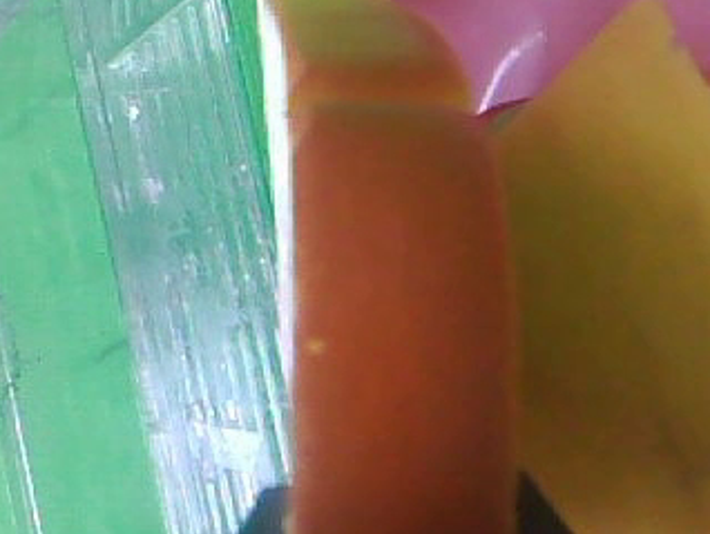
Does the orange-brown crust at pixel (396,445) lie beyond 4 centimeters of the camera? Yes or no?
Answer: Yes.
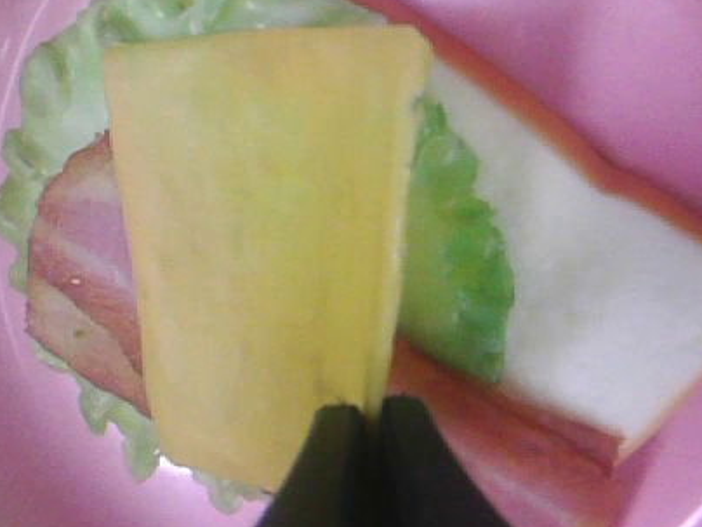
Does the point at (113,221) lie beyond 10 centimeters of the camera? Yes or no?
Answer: Yes.
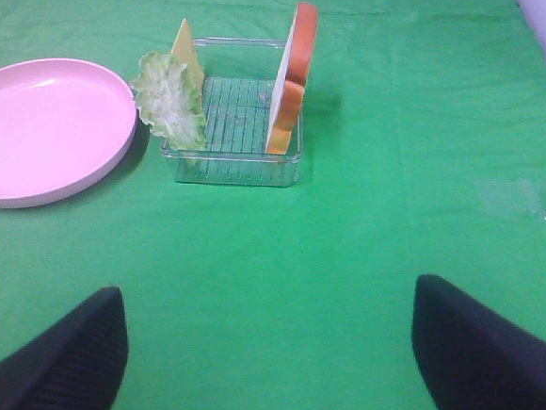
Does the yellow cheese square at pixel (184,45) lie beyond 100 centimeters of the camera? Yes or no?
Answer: No.
